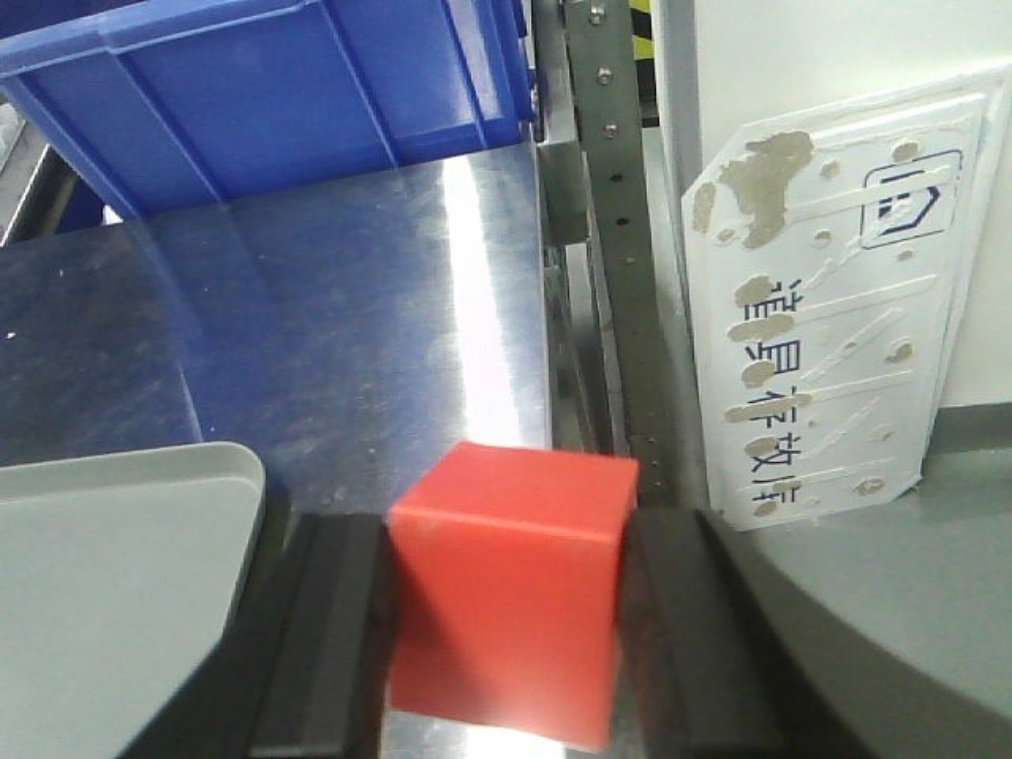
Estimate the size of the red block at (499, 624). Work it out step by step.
Actual size ≈ 4.2 cm
Edge pixels: (489, 723), (519, 449)
Size in pixels = √((519 - 489)² + (723 - 449)²) = 276 px
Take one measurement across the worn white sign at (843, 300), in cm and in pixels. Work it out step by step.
Actual size ≈ 30.5 cm
Edge pixels: (691, 317), (966, 287)
Size in pixels = √((966 - 691)² + (317 - 287)²) = 277 px
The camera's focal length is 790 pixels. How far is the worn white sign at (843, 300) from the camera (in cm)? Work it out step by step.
Distance from the camera = focal length × actual size / size in pixels = 790 × 30.5 / 277 = 87.0 cm
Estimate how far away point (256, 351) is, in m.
0.441
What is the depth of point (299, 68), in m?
0.493
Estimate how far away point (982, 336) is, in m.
0.970
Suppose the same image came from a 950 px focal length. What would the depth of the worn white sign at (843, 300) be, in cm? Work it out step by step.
Distance from the camera = focal length × actual size / size in pixels = 950 × 30.5 / 277 = 104.6 cm
